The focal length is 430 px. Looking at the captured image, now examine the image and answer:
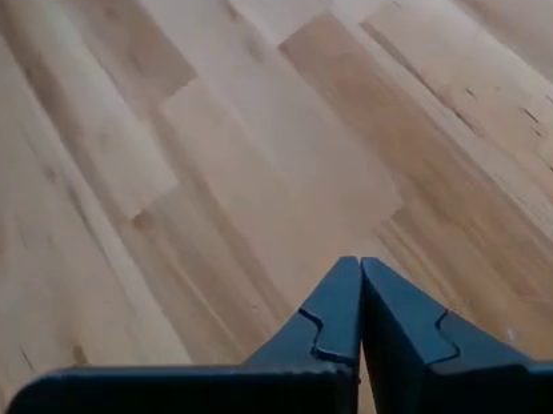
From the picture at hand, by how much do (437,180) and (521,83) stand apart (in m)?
0.068

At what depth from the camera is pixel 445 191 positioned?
202 mm

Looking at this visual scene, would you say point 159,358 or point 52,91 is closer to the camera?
point 159,358

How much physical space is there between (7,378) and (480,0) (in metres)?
0.321

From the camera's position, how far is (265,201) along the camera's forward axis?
226 millimetres

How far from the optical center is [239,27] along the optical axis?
0.263m

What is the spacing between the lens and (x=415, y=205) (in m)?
0.205

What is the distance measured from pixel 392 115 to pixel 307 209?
0.067m

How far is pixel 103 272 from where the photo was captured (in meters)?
0.238

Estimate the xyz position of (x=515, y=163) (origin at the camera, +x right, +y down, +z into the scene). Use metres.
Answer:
(0.115, -0.021, 0.197)

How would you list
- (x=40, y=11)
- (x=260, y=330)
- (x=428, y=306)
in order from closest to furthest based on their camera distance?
(x=428, y=306)
(x=260, y=330)
(x=40, y=11)

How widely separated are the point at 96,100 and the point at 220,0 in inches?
3.86

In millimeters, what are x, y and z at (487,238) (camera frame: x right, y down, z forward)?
(98, 15, 191)

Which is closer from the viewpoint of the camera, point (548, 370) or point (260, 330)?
point (548, 370)

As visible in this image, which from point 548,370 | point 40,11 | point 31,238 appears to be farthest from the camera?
point 40,11

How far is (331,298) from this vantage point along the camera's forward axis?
0.260 feet

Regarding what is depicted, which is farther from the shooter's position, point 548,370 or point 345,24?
point 345,24

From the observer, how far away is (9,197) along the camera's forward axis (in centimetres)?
27.0

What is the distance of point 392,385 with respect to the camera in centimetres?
7.4

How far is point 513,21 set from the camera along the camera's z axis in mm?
218

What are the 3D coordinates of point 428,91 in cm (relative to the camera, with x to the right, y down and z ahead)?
(8.0, -6.1, 21.9)

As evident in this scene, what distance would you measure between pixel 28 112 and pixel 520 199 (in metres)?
0.290

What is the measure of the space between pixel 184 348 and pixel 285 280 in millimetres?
59
